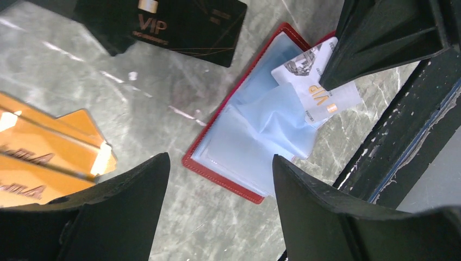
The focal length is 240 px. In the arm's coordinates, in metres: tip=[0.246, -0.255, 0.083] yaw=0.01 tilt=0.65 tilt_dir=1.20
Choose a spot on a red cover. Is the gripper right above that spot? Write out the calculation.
Red cover: at (247, 194)
Going straight down, the gripper lands at: (201, 127)
Gap right in the image ≈ 0.049 m
Gap up in the image ≈ -0.080 m
Image right, in the arm's axes = (cos(yaw), sin(yaw)) = (cos(0.01), sin(0.01)) = (1.000, 0.010)
Image up, in the arm's axes = (-sin(yaw), cos(yaw)) = (-0.010, 1.000)
Move = gap right × image right + gap up × image up = 0.049 × (1.000, 0.010) + (-0.080) × (-0.010, 1.000) = (0.050, -0.080) m
Goal = tip + move = (0.246, -0.255) + (0.050, -0.080) = (0.296, -0.335) m
Length of the move = √(0.050² + (-0.080)²) = 0.094 m
Lined up (within 0.02 m)? 0.094 ≥ 0.02, so no
